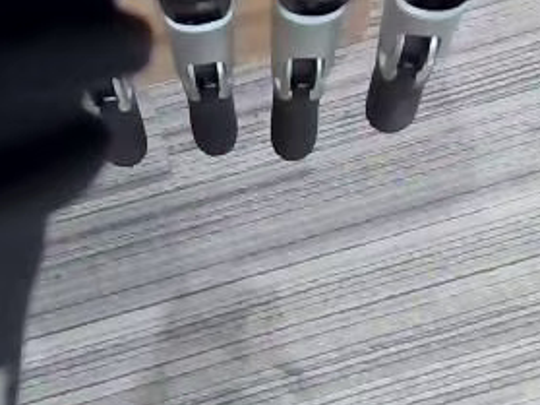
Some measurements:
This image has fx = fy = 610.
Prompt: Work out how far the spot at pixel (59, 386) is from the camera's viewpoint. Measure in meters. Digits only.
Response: 0.533

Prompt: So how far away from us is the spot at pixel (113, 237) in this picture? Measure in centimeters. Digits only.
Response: 57.8

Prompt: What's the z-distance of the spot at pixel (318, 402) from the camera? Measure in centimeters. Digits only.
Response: 54.5

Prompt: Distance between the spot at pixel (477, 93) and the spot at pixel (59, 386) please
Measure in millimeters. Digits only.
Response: 496

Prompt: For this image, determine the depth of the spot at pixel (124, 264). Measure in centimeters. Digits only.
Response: 57.0

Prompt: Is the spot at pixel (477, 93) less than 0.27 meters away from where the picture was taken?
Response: no

